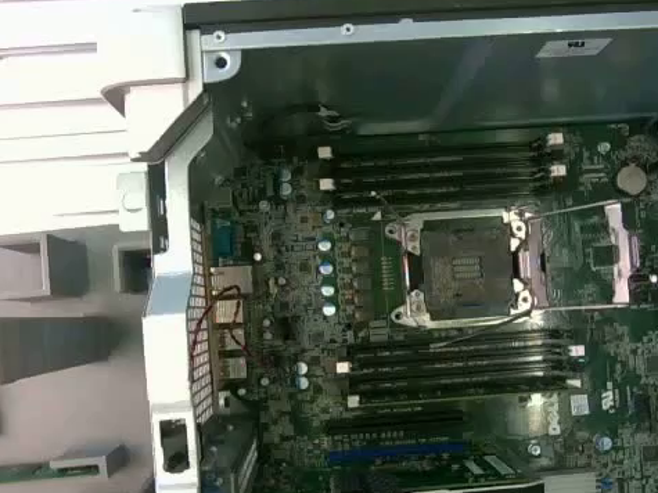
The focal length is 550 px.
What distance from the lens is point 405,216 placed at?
365mm

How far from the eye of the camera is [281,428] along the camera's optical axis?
1.145 feet

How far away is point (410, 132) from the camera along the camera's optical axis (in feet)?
1.217

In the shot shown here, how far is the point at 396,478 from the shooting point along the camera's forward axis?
0.299 meters

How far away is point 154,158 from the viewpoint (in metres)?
0.225

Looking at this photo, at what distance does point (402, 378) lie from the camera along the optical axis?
0.352 m

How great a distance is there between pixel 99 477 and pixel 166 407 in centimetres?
19.4

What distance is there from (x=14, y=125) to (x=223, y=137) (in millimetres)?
207

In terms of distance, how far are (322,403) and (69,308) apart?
18.0cm

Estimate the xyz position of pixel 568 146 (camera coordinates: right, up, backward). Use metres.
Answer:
(0.161, 0.067, -0.374)

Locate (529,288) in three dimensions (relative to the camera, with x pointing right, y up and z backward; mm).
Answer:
(131, -28, -357)

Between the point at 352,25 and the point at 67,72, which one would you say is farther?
the point at 67,72

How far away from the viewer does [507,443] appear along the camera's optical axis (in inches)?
13.82

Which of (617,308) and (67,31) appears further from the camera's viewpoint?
(67,31)

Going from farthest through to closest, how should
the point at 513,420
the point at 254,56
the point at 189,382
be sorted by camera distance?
the point at 513,420 > the point at 254,56 > the point at 189,382

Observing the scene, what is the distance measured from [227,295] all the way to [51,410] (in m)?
0.150

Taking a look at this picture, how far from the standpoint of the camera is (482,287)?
1.178ft

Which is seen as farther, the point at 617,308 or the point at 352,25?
the point at 617,308

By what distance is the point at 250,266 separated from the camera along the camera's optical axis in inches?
13.03

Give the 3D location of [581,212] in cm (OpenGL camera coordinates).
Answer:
(16.9, 2.2, -36.9)

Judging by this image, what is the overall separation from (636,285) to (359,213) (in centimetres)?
18.6

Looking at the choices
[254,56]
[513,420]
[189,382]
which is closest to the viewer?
[189,382]

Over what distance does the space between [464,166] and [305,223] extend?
112mm
